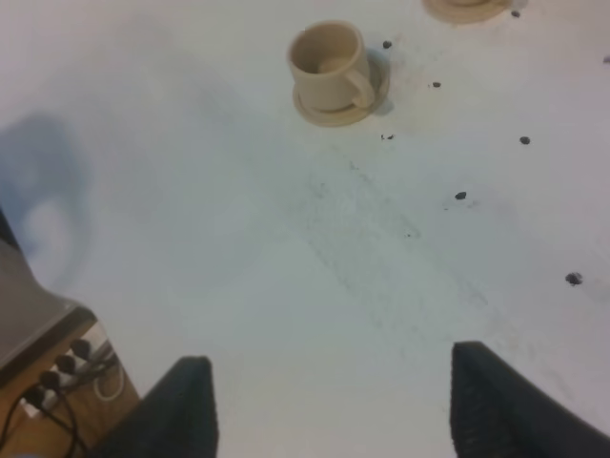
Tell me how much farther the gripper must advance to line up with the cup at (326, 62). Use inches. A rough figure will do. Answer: About 14 in, forward only.
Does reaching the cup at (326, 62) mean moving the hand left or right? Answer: Should be right.
